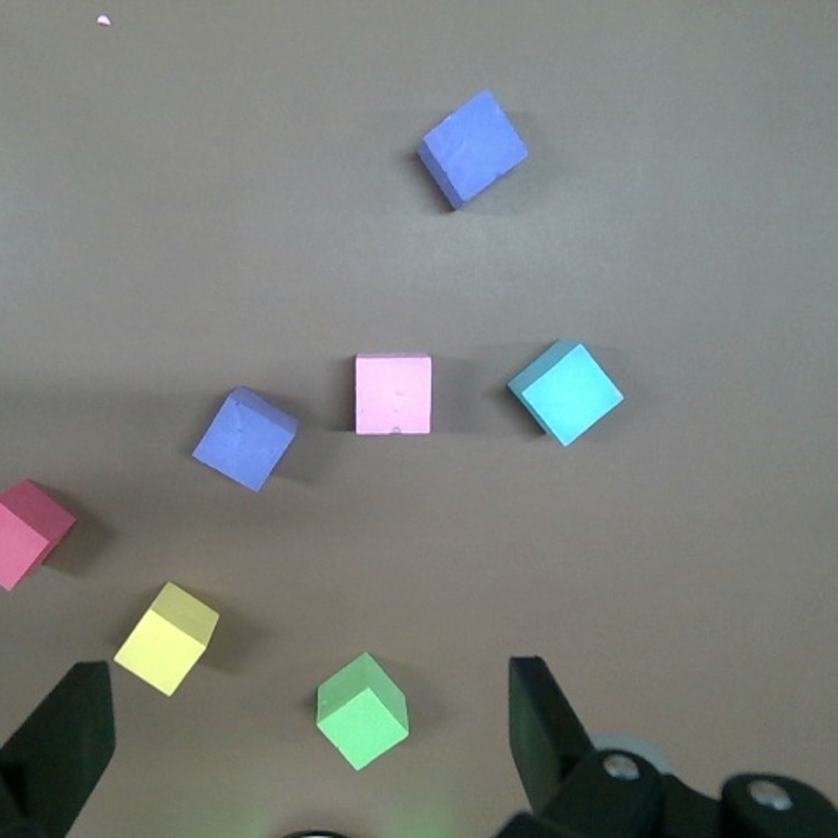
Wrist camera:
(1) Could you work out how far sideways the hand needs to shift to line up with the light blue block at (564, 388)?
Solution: right 17.9 cm
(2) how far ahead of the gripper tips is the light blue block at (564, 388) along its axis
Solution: around 37.6 cm
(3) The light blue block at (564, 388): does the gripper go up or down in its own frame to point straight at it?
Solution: up
